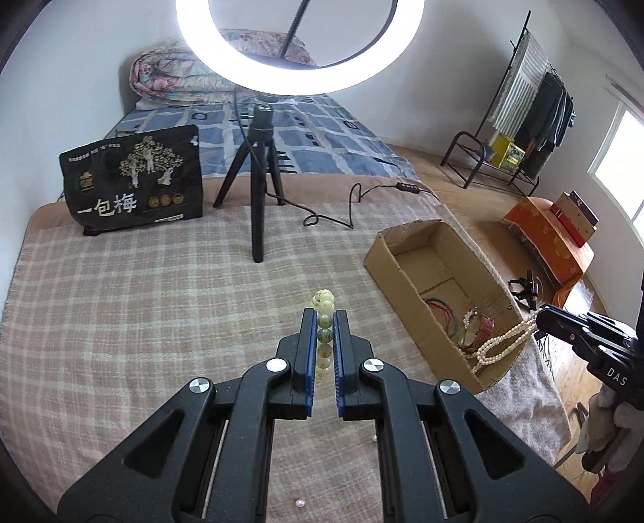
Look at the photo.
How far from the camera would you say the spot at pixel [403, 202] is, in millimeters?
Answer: Around 531 mm.
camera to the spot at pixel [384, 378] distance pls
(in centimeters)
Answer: Approximately 7.1 cm.
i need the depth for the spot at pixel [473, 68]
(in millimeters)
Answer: I'd estimate 1288 mm.
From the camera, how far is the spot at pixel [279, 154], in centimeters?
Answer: Its depth is about 57.9 cm.
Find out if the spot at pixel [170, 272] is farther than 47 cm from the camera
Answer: No
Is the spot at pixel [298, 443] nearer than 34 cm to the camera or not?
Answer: Yes
